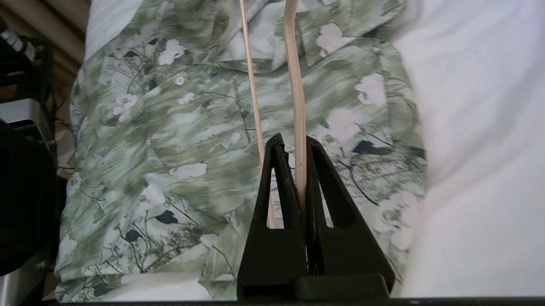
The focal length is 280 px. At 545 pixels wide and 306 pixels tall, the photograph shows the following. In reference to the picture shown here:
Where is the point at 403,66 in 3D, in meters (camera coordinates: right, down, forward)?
(0.129, -0.087, 0.268)

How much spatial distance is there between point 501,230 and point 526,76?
5.47 inches

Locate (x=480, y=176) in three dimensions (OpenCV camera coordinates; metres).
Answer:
(0.163, 0.018, 0.212)

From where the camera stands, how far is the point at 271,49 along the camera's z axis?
13.85 inches

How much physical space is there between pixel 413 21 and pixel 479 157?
6.76 inches

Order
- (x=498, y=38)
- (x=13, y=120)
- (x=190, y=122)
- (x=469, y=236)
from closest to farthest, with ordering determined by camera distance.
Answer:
(x=469, y=236)
(x=498, y=38)
(x=190, y=122)
(x=13, y=120)

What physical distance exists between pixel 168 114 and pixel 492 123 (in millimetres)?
346

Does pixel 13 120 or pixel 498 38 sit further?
pixel 13 120

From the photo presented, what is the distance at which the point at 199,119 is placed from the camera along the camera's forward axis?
1.102 ft

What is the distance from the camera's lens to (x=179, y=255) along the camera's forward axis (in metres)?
0.257

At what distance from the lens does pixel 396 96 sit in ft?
0.834

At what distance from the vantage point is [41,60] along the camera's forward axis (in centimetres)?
55.1

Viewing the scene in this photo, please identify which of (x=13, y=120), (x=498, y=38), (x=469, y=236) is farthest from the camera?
(x=13, y=120)

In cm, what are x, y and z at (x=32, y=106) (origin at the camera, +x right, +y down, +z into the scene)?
(-40.9, -8.2, 46.4)

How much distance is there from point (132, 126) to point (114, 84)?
0.114 meters

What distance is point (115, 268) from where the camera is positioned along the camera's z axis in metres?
0.265

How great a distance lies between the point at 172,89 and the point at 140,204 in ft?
0.550

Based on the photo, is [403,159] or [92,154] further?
[92,154]

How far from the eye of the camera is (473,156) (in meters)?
0.220

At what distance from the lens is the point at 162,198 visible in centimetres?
28.9

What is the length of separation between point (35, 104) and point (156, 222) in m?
0.388

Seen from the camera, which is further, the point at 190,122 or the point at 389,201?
the point at 190,122

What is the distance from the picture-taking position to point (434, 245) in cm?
20.4
